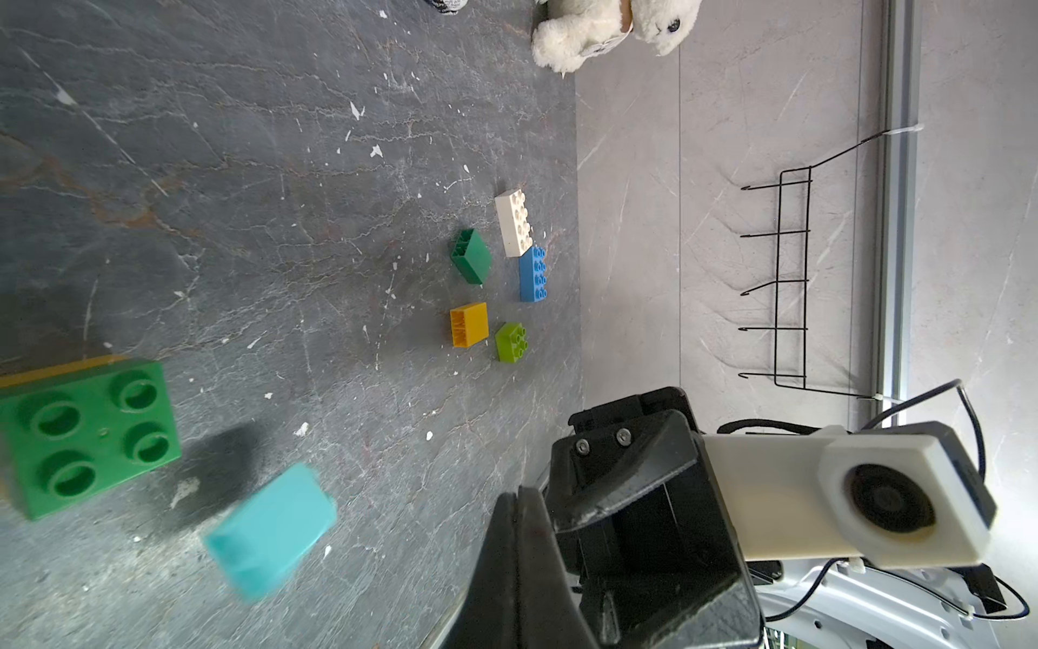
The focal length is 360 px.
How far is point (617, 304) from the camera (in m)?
0.730
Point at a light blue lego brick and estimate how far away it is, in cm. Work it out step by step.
Position in the image: (261, 542)
Endpoints: (248, 499), (300, 560)
Span in pixels = sqrt((300 - 248)^2 + (560 - 499)^2) = 80 px
True span: about 3.4 cm
Depth = focal length * true span / span in pixels = 360 * 3.4 / 80 = 15.3 cm
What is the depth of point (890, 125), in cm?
50.9
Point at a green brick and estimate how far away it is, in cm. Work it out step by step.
Position in the image: (470, 255)
Endpoints: (459, 237), (486, 278)
Span in pixels = sqrt((486 - 459)^2 + (278 - 237)^2) = 49 px
True span: about 4.4 cm
Depth = focal length * true span / span in pixels = 360 * 4.4 / 49 = 32.3 cm
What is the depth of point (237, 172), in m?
0.169
